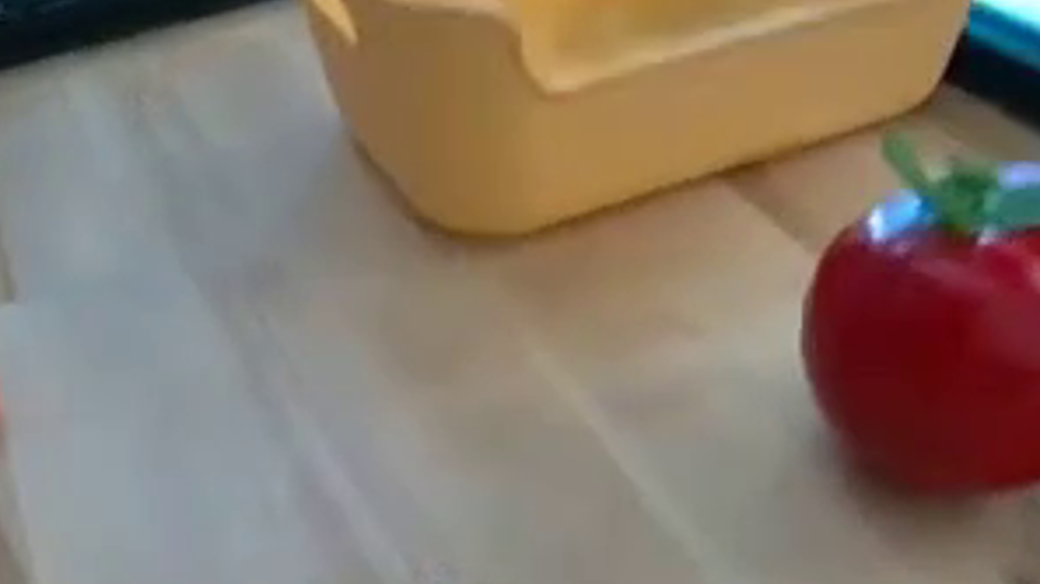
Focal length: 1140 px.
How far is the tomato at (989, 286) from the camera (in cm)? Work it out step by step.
Real span ≈ 6.5 cm
Opposite edges: (956, 490), (1009, 166)
Span in pixels = sqrt((1009 - 956)^2 + (490 - 166)^2) = 328 px
Distance = focal length * real span / span in pixels = 1140 * 6.5 / 328 = 22.6 cm
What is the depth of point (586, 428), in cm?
27.5
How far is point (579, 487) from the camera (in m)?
0.26
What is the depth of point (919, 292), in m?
0.21
